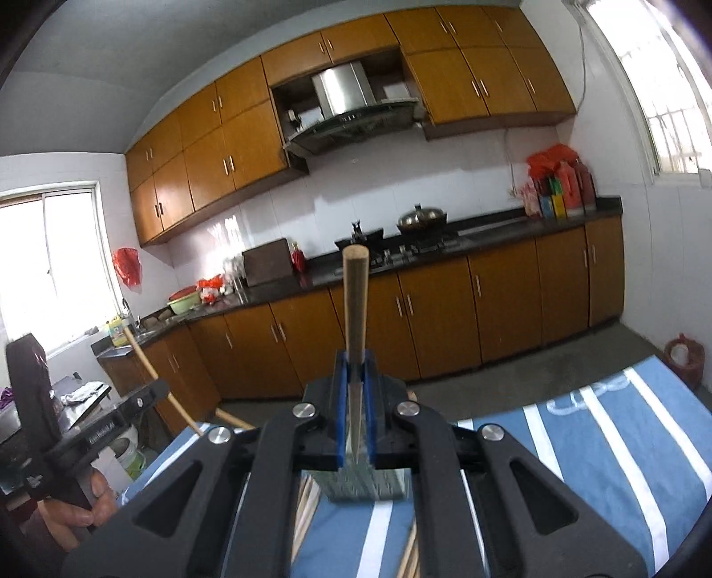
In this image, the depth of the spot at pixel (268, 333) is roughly 1.6 m.
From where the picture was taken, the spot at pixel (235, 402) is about 1.9 m away.
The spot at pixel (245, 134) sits 1.5 m from the camera.
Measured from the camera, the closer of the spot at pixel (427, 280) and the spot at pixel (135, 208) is the spot at pixel (427, 280).
